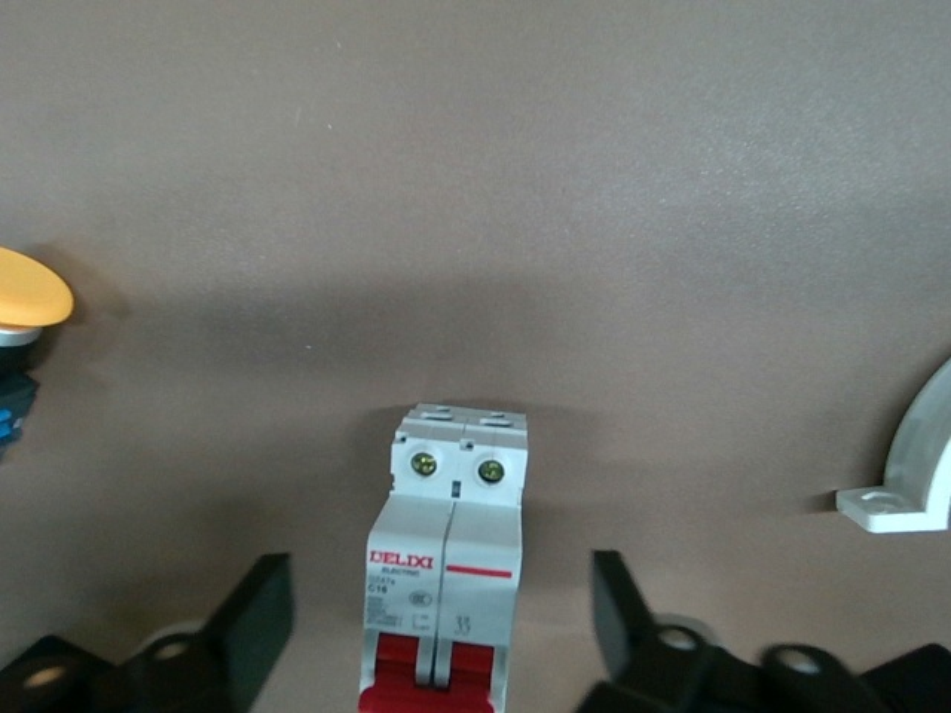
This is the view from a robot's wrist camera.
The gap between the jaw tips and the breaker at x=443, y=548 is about three centimetres.
